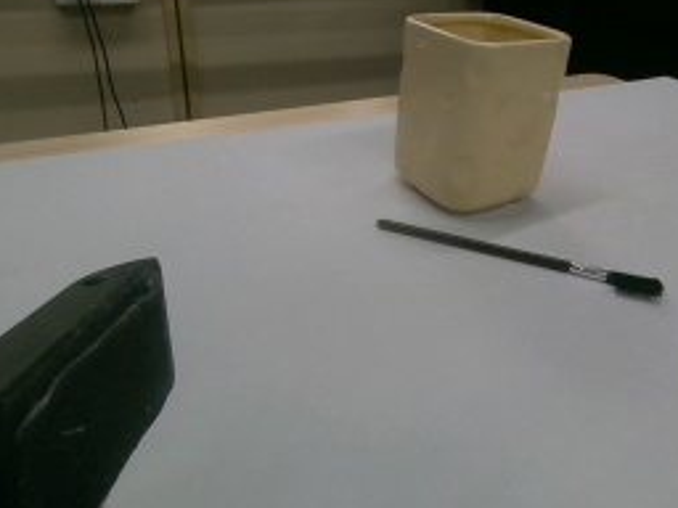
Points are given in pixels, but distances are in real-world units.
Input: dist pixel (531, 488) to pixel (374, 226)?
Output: Roughly 7.4 inches.
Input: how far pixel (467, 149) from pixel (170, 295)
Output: Roughly 7.2 inches.
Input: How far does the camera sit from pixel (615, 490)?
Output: Roughly 7.7 inches.
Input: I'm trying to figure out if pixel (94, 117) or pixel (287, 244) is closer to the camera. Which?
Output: Pixel (287, 244).
